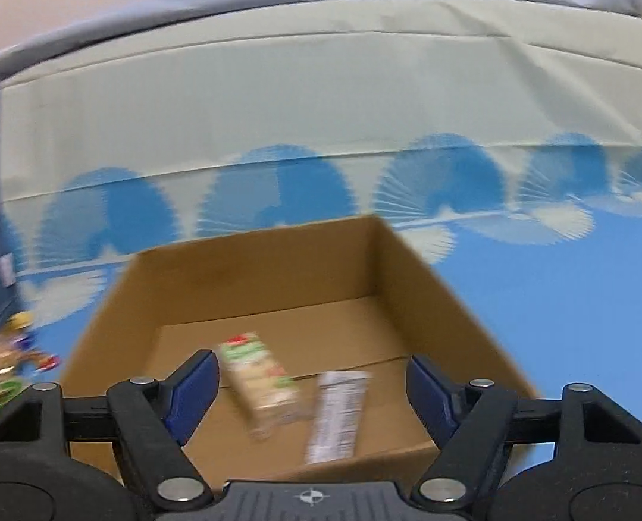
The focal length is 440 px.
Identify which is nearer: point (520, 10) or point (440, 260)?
point (440, 260)

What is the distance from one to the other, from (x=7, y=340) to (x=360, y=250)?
479 millimetres

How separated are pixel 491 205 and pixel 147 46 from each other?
0.691 metres

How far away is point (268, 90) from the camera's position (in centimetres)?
70.6

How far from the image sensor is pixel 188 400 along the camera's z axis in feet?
0.357

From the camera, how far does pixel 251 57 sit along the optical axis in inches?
27.28

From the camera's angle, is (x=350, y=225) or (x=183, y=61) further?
(x=183, y=61)

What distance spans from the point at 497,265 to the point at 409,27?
0.458 metres

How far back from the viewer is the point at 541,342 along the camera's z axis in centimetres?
42.8

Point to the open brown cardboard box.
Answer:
(294,286)

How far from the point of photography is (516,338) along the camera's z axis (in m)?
0.445

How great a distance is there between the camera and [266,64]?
0.699 metres

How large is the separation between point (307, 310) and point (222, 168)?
32.4 cm

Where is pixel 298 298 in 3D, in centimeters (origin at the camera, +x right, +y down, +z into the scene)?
(-2.6, 4.5, 52.3)

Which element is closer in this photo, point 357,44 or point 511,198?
point 357,44

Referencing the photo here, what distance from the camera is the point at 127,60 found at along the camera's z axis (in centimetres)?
66.0

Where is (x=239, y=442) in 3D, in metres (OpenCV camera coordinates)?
(-0.066, 0.148, 0.337)

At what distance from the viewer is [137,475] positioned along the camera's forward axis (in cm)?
6.1
